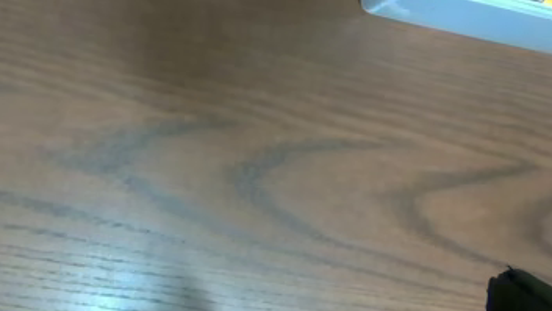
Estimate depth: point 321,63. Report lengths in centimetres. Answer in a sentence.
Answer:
Point 321,63 lies at roughly 34.4 centimetres from the camera.
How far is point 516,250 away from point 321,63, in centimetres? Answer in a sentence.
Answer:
A string stretched from point 516,250 to point 321,63 would measure 18.9 centimetres.
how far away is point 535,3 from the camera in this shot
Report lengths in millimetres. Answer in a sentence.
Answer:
The depth of point 535,3 is 269 millimetres.
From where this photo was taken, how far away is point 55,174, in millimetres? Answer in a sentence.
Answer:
From the viewpoint of this photo, point 55,174 is 311 millimetres away.
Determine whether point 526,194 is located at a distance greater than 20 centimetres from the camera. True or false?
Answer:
True
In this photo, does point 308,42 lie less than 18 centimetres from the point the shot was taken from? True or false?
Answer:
False
